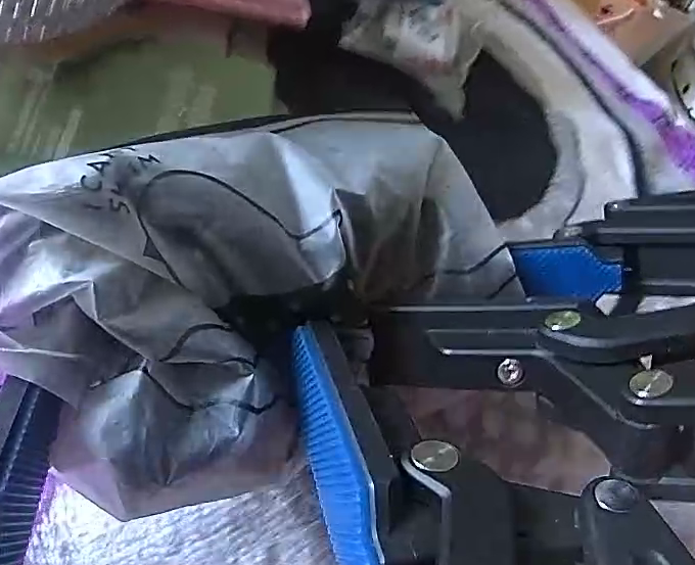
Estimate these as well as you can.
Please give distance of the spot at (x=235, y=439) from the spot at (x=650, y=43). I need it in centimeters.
165.0 cm
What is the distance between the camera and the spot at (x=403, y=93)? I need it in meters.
0.244 m
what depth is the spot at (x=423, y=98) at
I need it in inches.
9.7 in
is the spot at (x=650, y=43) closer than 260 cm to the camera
Yes
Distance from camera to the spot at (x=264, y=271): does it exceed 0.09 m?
Yes
